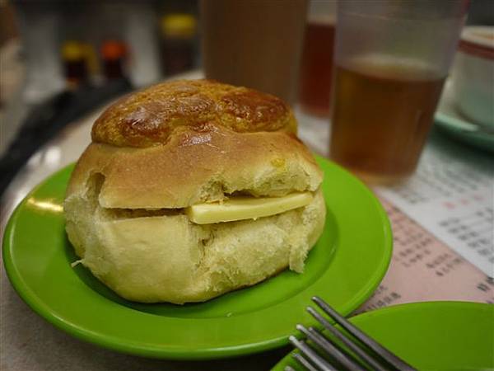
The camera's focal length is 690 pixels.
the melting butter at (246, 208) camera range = 26.8 cm
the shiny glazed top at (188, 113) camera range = 27.4 cm
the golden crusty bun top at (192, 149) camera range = 26.4 cm
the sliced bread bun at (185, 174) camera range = 25.8 cm
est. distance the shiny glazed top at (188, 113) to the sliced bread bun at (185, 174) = 2.9 cm
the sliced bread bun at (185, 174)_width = 9.9 cm
